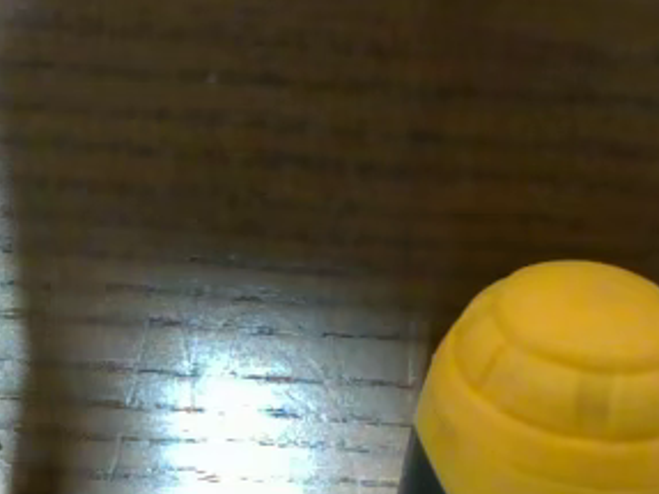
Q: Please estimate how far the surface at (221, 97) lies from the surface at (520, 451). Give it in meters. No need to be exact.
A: 0.04 m
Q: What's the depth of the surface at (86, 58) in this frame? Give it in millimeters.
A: 72 mm
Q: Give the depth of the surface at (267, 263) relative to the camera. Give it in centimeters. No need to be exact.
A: 8 cm
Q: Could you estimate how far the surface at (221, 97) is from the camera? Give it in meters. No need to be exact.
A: 0.07 m
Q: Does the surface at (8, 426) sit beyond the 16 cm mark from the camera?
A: no
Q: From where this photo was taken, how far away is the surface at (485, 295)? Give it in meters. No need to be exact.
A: 0.06 m
